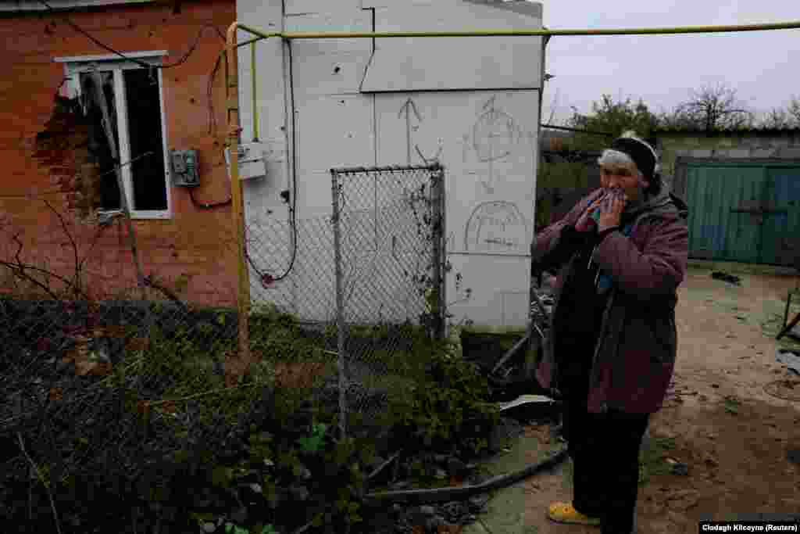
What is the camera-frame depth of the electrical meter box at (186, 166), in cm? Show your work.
Opposite edges: (185, 149), (185, 187)
Actual span across the view ≈ 36.6 cm
Span in pixels = 187 - 149 = 38 px
Focal length ≈ 550 px
Distance = focal length × actual span / span in pixels = 550 × 36.6 / 38 = 529.7 cm
